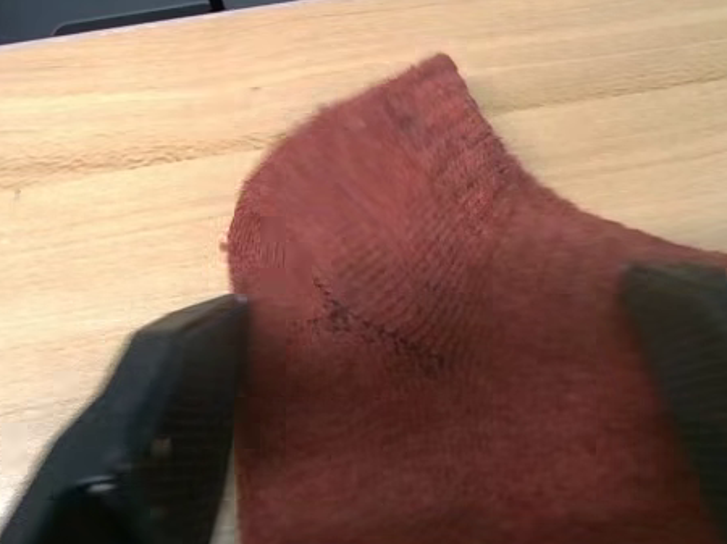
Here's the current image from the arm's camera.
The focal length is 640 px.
1. Are the camera and the spot at pixel (52, 233) less than 6 centimetres apart?
nope
2. Could you estimate how far the spot at pixel (361, 157) is from the camera? Measure in cm.
Roughly 11.5 centimetres from the viewpoint.
3. Where along the depth axis is the spot at pixel (483, 225), counting from the camera? Measure in cm.
Somewhere near 11.1 centimetres.
4. Estimate the camera's range to the spot at pixel (430, 79). Measure in cm.
Approximately 12.4 centimetres.
5. The spot at pixel (430, 79) and the spot at pixel (361, 157): distance? Measure in cm.
It comes to 2.4 centimetres.
6. What's the distance from my viewpoint to the spot at pixel (579, 456)? Measure in cm.
I'd say 9.4 centimetres.
7. Tell me the distance between the camera and the spot at pixel (370, 420). Measure in cm.
Somewhere near 9.9 centimetres.
